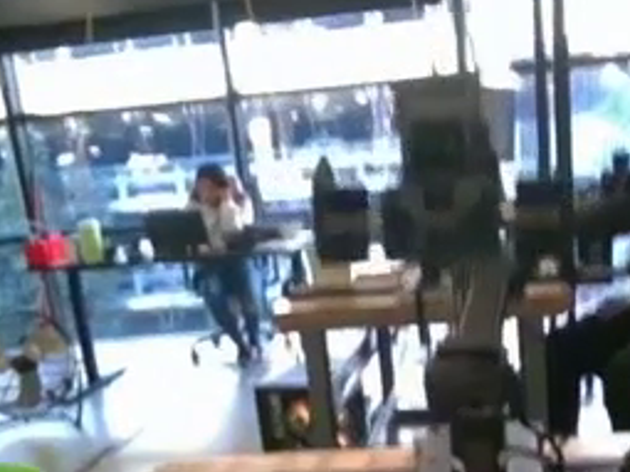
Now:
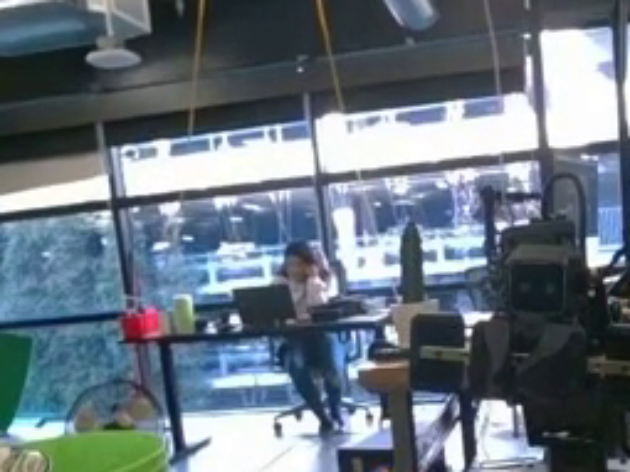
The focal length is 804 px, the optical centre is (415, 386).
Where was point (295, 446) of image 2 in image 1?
[213, 375]
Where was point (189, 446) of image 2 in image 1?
[102, 377]
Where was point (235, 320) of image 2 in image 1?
[146, 246]
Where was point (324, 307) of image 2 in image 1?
[239, 234]
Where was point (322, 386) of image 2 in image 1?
[239, 313]
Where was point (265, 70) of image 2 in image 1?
out of view
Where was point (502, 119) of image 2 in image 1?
[422, 25]
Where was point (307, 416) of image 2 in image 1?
[225, 342]
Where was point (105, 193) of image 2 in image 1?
out of view
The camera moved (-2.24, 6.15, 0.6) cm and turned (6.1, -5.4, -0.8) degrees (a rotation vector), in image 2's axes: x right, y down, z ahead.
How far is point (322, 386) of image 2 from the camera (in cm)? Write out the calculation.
Match in image 1: (239, 313)
Lens distortion: small
Without the rotation = (239, 313) rotated by (-6.1, 5.4, 0.8) degrees = (318, 397)
Shift in y = 397 - 386 = 11 px
Pixels from centre = 397 - 386 = 11 px
Depth = (focal length × move down - pixels from centre × move ahead) / shift = (804 × 6.15 - 11 × 0.6) / 11 = (4944.6 - 6.6) / 11 = 4938 / 11 = 448.9 cm
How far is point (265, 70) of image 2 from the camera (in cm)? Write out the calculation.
Match in image 1: out of view, so can't triangulate
Depth ≈ 444.6 cm
